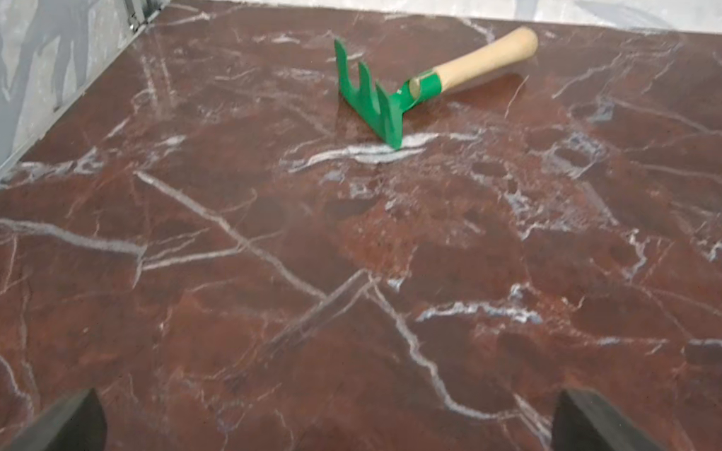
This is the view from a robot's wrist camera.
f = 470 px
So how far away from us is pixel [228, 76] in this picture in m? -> 0.344
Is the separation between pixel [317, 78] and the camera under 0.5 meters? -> yep
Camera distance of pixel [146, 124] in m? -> 0.304
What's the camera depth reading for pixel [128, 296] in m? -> 0.224
